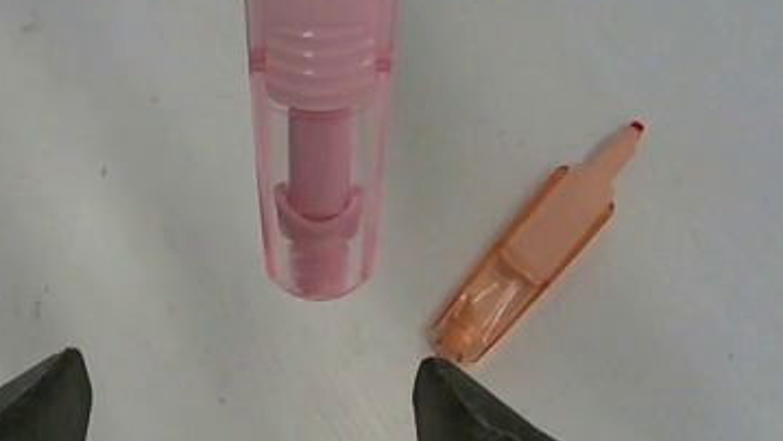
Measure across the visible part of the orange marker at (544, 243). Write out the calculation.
True size: about 2.5 cm
Edges: (515, 218), (568, 264)
Apparent size = sqrt((568 - 515)^2 + (264 - 218)^2) = 70 px
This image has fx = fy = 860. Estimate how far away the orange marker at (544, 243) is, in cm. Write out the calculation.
Depth = focal length * true size / apparent size = 860 * 2.5 / 70 = 30.7 cm
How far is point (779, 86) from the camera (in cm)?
33.6
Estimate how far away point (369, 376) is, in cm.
30.7
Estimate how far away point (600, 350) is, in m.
0.311
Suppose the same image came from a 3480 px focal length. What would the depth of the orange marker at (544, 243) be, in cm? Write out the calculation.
Depth = focal length * true size / apparent size = 3480 * 2.5 / 70 = 124.3 cm
